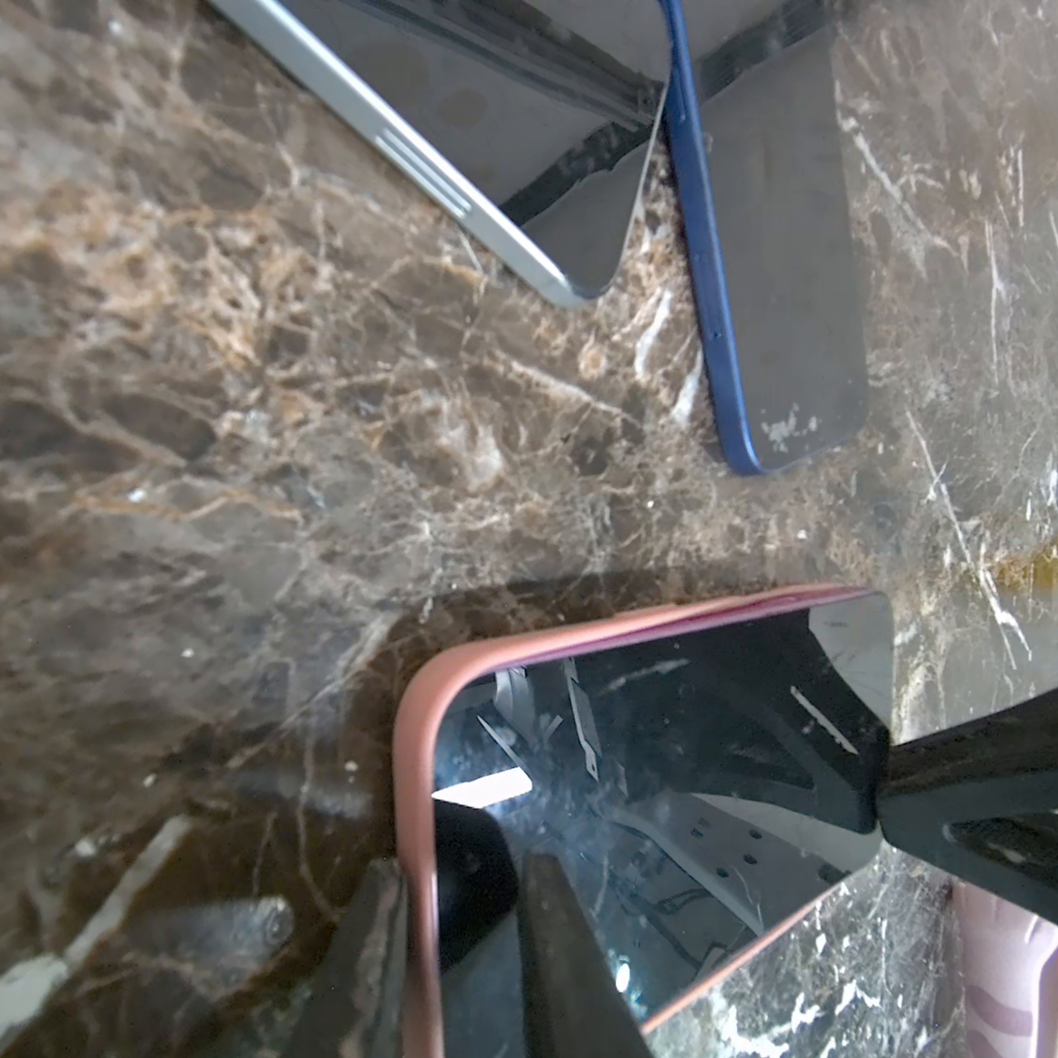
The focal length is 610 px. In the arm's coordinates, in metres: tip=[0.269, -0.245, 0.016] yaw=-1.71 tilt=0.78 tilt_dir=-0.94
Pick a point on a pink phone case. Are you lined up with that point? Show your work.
Pink phone case: at (416, 758)
Spot straight below the gripper: (456, 902)
Offset right in the picture ≈ -0.008 m
Offset up in the picture ≈ 0.022 m
Picture right, in the arm's axes = (cos(yaw), sin(yaw)) = (cos(-1.71), sin(-1.71)) = (-0.139, -0.990)
Picture up, in the arm's axes = (-sin(yaw), cos(yaw)) = (0.990, -0.139)
Move = offset right · picture right + offset up · picture up = -0.008 · (-0.139, -0.990) + 0.022 · (0.990, -0.139) = (0.023, 0.005) m
Goal = tip + move = (0.269, -0.245) + (0.023, 0.005) = (0.292, -0.240) m
Length of the move = √(0.023² + 0.005²) = 0.024 m
Lined up (within 0.02 m)? 0.024 ≥ 0.02, so no
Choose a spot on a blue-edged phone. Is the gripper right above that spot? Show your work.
Blue-edged phone: at (778, 313)
Spot straight below the gripper: (456, 902)
Offset right in the picture ≈ 0.100 m
Offset up in the picture ≈ 0.110 m
Picture right, in the arm's axes = (cos(yaw), sin(yaw)) = (cos(-1.71), sin(-1.71)) = (-0.139, -0.990)
Picture up, in the arm's axes = (-sin(yaw), cos(yaw)) = (0.990, -0.139)
Move = offset right · picture right + offset up · picture up = 0.100 · (-0.139, -0.990) + 0.110 · (0.990, -0.139) = (0.095, -0.114) m
Goal = tip + move = (0.269, -0.245) + (0.095, -0.114) = (0.364, -0.359) m
Length of the move = √(0.095² + (-0.114)²) = 0.148 m
Lined up (within 0.02 m)? 0.148 ≥ 0.02, so no
